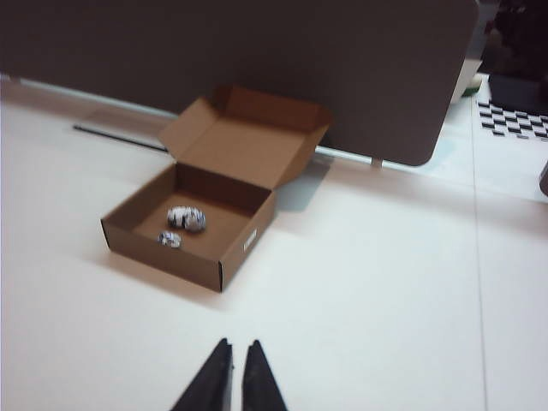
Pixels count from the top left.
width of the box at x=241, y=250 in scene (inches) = 10.2
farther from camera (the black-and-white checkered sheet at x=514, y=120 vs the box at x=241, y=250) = black-and-white checkered sheet
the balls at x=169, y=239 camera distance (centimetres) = 60.1
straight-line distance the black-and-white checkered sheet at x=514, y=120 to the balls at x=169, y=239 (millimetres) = 981
